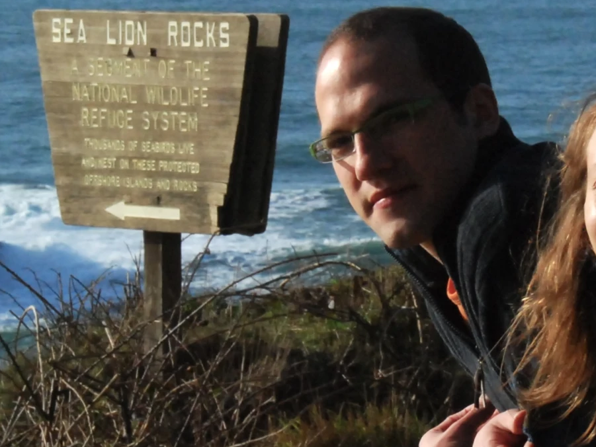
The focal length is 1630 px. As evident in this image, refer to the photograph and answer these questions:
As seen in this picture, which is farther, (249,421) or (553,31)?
(553,31)

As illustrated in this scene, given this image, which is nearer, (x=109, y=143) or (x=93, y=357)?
(x=93, y=357)

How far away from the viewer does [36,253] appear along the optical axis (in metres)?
29.9

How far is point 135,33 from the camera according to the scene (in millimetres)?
6293

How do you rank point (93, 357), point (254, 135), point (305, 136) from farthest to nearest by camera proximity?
point (305, 136) → point (254, 135) → point (93, 357)

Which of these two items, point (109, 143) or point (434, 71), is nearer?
point (434, 71)

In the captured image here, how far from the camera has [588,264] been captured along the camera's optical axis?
267 cm

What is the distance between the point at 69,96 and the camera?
6494mm

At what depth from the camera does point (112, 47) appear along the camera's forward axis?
6348mm

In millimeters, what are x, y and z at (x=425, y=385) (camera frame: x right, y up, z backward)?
(503, -640, -6454)

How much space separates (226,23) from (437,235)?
287cm

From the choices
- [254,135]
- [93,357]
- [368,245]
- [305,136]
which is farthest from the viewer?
[305,136]

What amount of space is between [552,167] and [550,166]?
8 centimetres

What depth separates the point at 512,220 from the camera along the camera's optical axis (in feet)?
10.3

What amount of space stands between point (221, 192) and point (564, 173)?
355 centimetres

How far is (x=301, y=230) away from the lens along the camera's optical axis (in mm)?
26659

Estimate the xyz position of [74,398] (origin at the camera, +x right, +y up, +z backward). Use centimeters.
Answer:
(-57, -44, -415)

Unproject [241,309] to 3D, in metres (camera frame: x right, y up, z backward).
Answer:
(-0.25, -0.39, -7.36)

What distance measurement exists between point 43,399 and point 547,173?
1.52m

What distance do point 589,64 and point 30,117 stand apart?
65.7ft

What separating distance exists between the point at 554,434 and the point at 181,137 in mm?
3637

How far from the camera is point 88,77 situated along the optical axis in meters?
6.44

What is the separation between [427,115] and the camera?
3322mm
